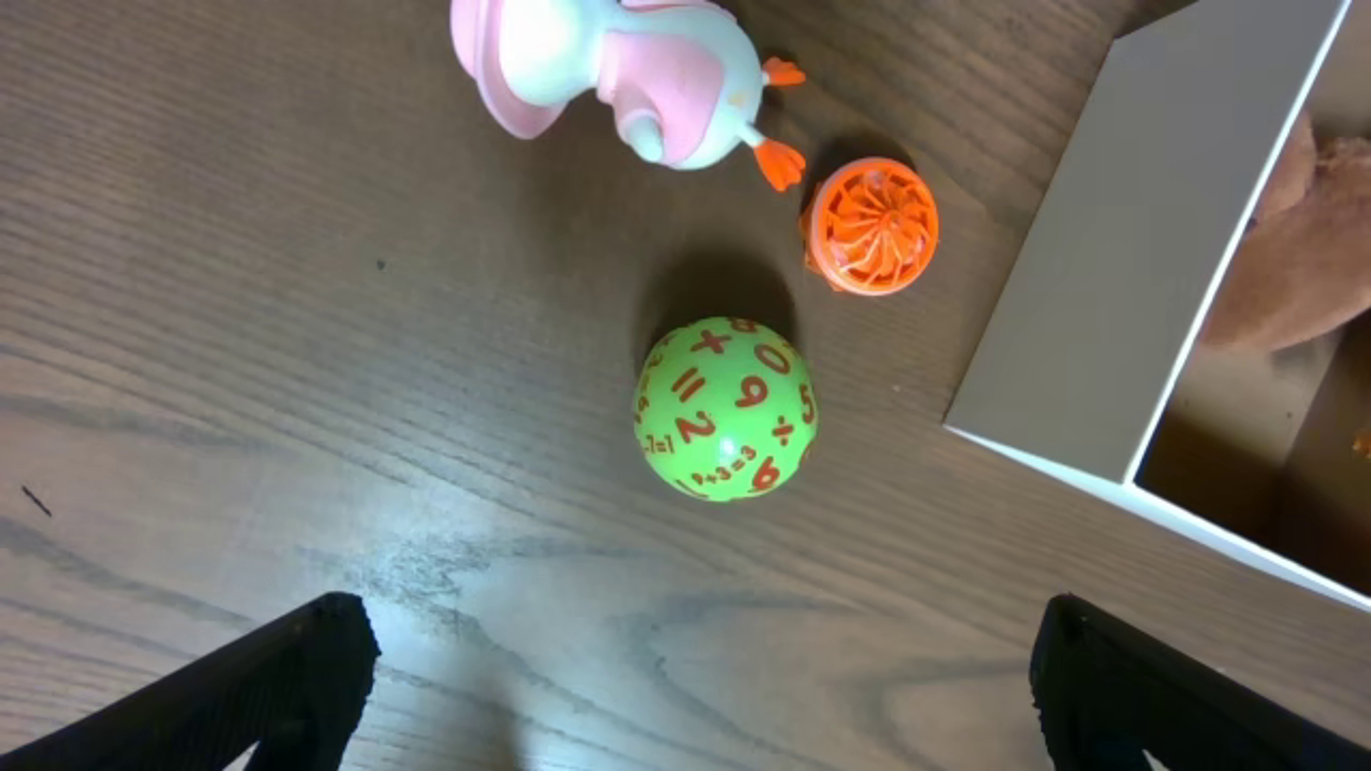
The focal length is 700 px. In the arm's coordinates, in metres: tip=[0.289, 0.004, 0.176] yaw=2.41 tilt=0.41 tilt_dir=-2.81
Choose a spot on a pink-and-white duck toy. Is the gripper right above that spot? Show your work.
Pink-and-white duck toy: at (658, 52)
Spot straight below the gripper: (589, 423)
Offset right in the picture ≈ 0.019 m
Offset up in the picture ≈ 0.126 m
Picture right, in the arm's axes = (cos(yaw), sin(yaw)) = (cos(2.41), sin(2.41)) = (-0.744, 0.668)
Picture up, in the arm's axes = (-sin(yaw), cos(yaw)) = (-0.668, -0.744)
Move = offset right · picture right + offset up · picture up = 0.019 · (-0.744, 0.668) + 0.126 · (-0.668, -0.744) = (-0.098, -0.081) m
Target = tip + move = (0.289, 0.004) + (-0.098, -0.081) = (0.191, -0.077) m
Length of the move = √((-0.098)² + (-0.081)²) = 0.127 m
Lined up (within 0.02 m)? 0.127 ≥ 0.02, so no
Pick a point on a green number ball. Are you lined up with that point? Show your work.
Green number ball: at (725, 414)
Spot straight below the gripper: (589, 423)
Offset right in the picture ≈ 0.039 m
Offset up in the picture ≈ 0.012 m
Picture right, in the arm's axes = (cos(yaw), sin(yaw)) = (cos(2.41), sin(2.41)) = (-0.744, 0.668)
Picture up, in the arm's axes = (-sin(yaw), cos(yaw)) = (-0.668, -0.744)
Move = offset right · picture right + offset up · picture up = 0.039 · (-0.744, 0.668) + 0.012 · (-0.668, -0.744) = (-0.037, 0.017) m
Target = tip + move = (0.289, 0.004) + (-0.037, 0.017) = (0.252, 0.021) m
Length of the move = √((-0.037)² + 0.017²) = 0.041 m
Lined up (within 0.02 m)? 0.041 ≥ 0.02, so no
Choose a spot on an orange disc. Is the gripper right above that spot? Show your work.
Orange disc: at (868, 221)
Spot straight below the gripper: (589, 423)
Offset right in the picture ≈ 0.103 m
Offset up in the picture ≈ 0.079 m
Picture right, in the arm's axes = (cos(yaw), sin(yaw)) = (cos(2.41), sin(2.41)) = (-0.744, 0.668)
Picture up, in the arm's axes = (-sin(yaw), cos(yaw)) = (-0.668, -0.744)
Move = offset right · picture right + offset up · picture up = 0.103 · (-0.744, 0.668) + 0.079 · (-0.668, -0.744) = (-0.129, 0.010) m
Target = tip + move = (0.289, 0.004) + (-0.129, 0.010) = (0.160, 0.014) m
Length of the move = √((-0.129)² + 0.010²) = 0.129 m
Lined up (within 0.02 m)? 0.129 ≥ 0.02, so no
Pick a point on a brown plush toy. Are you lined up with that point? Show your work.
Brown plush toy: at (1297, 281)
Spot straight below the gripper: (589, 423)
Offset right in the picture ≈ 0.239 m
Offset up in the picture ≈ 0.057 m
Picture right, in the arm's axes = (cos(yaw), sin(yaw)) = (cos(2.41), sin(2.41)) = (-0.744, 0.668)
Picture up, in the arm's axes = (-sin(yaw), cos(yaw)) = (-0.668, -0.744)
Move = offset right · picture right + offset up · picture up = 0.239 · (-0.744, 0.668) + 0.057 · (-0.668, -0.744) = (-0.216, 0.117) m
Target = tip + move = (0.289, 0.004) + (-0.216, 0.117) = (0.073, 0.121) m
Length of the move = √((-0.216)² + 0.117²) = 0.246 m
Lined up (within 0.02 m)? 0.246 ≥ 0.02, so no
